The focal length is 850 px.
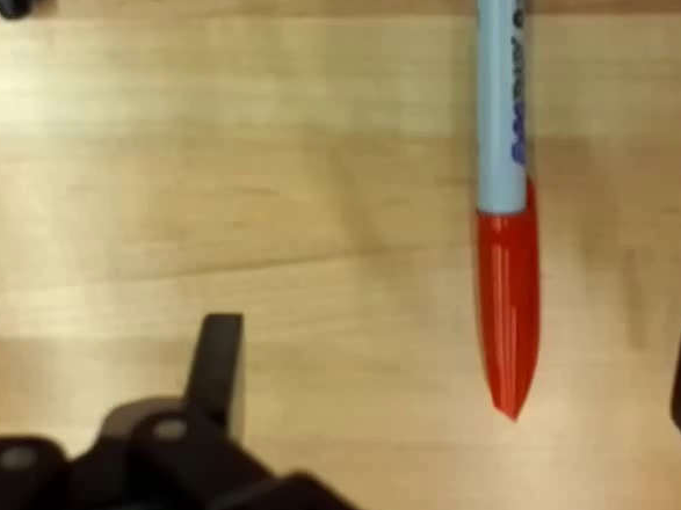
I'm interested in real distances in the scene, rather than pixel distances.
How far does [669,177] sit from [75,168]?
0.453 feet

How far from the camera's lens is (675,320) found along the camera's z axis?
205 millimetres

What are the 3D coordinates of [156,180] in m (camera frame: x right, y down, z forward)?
(-0.044, -0.018, 0.203)

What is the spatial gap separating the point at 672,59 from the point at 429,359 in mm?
88

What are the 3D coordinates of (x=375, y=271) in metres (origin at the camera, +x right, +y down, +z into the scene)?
(0.008, 0.004, 0.206)

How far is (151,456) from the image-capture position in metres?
0.108

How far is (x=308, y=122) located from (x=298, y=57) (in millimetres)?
15

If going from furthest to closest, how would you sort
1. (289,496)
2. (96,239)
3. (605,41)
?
(96,239) → (605,41) → (289,496)

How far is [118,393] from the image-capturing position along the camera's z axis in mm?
220

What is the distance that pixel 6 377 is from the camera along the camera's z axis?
0.220 metres

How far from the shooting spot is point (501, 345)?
0.202 meters

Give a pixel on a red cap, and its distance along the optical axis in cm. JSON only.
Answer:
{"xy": [507, 298], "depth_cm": 19.8}

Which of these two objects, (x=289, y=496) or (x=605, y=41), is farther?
(x=605, y=41)

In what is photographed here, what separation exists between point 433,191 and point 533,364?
0.158 feet

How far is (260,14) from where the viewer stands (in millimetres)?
190

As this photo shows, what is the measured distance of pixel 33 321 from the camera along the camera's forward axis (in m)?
0.215

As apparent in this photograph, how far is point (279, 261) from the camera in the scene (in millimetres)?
206
